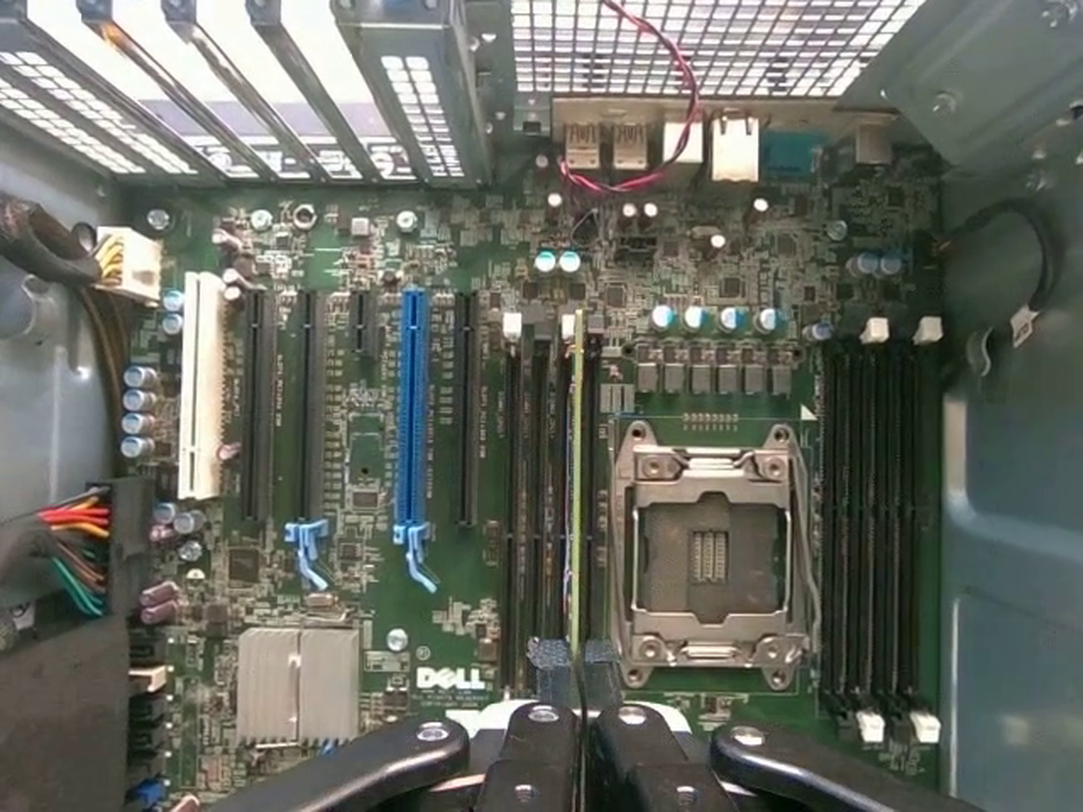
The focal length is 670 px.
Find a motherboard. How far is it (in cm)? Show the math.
Position in the image: (452, 430)
Opposite edges: (158, 484), (938, 468)
Span in pixels = sqrt((938 - 158)**2 + (484 - 468)**2) = 780 px
Real span ~ 30.7 cm
Depth = focal length * real span / span in pixels = 670 * 30.7 / 780 = 26.4 cm
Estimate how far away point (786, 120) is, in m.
0.242
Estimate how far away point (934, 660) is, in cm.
25.7
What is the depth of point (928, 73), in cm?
19.5
